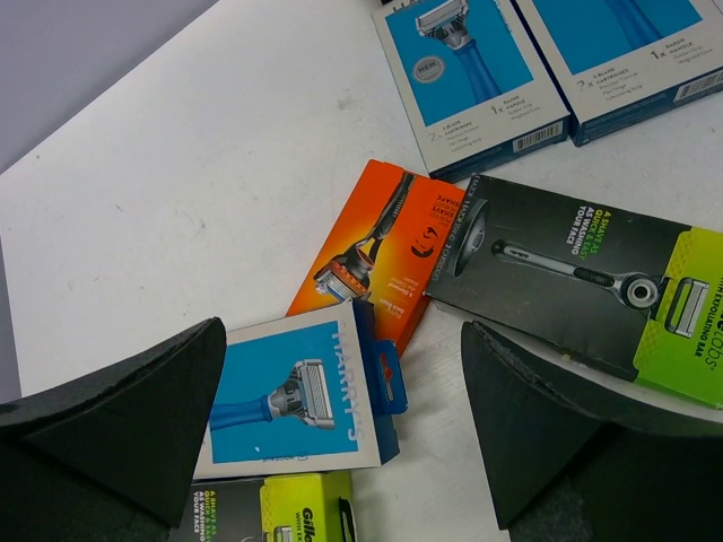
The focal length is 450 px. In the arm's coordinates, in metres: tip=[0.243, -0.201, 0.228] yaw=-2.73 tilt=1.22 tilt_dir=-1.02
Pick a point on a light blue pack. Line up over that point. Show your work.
Light blue pack: pixel (310, 394)
Going straight down, the gripper lands at: (449, 378)
Gap right in the image ≈ -0.091 m
Gap up in the image ≈ -0.014 m
Image right, in the arm's axes = (cos(yaw), sin(yaw)) = (cos(-2.73), sin(-2.73)) = (-0.916, -0.400)
Image up, in the arm's axes = (-sin(yaw), cos(yaw)) = (0.400, -0.916)
Move = gap right × image right + gap up × image up = -0.091 × (-0.916, -0.400) + (-0.014) × (0.400, -0.916) = (0.078, 0.049) m
Target = tip + move = (0.243, -0.201) + (0.078, 0.049) = (0.321, -0.152) m
Distance to move = √(0.078² + 0.049²) = 0.092 m
Lined up before moving (within 0.02 m)? 0.092 ≥ 0.02, so no
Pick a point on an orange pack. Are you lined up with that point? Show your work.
Orange pack: pixel (377, 256)
Going straight down, the gripper lands at: (449, 378)
Gap right in the image ≈ -0.049 m
Gap up in the image ≈ 0.096 m
Image right, in the arm's axes = (cos(yaw), sin(yaw)) = (cos(-2.73), sin(-2.73)) = (-0.916, -0.400)
Image up, in the arm's axes = (-sin(yaw), cos(yaw)) = (0.400, -0.916)
Move = gap right × image right + gap up × image up = -0.049 × (-0.916, -0.400) + 0.096 × (0.400, -0.916) = (0.083, -0.068) m
Target = tip + move = (0.243, -0.201) + (0.083, -0.068) = (0.326, -0.269) m
Distance to move = √(0.083² + (-0.068)²) = 0.107 m
Lined up (within 0.02 m)? 0.107 ≥ 0.02, so no
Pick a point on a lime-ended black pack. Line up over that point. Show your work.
Lime-ended black pack: pixel (618, 287)
Going straight down, the gripper lands at: (449, 378)
Gap right in the image ≈ 0.113 m
Gap up in the image ≈ 0.048 m
Image right, in the arm's axes = (cos(yaw), sin(yaw)) = (cos(-2.73), sin(-2.73)) = (-0.916, -0.400)
Image up, in the arm's axes = (-sin(yaw), cos(yaw)) = (0.400, -0.916)
Move = gap right × image right + gap up × image up = 0.113 × (-0.916, -0.400) + 0.048 × (0.400, -0.916) = (-0.084, -0.089) m
Target = tip + move = (0.243, -0.201) + (-0.084, -0.089) = (0.159, -0.290) m
Distance to move = √((-0.084)² + (-0.089)²) = 0.122 m
Lined up before moving (within 0.02 m)? 0.122 ≥ 0.02, so no
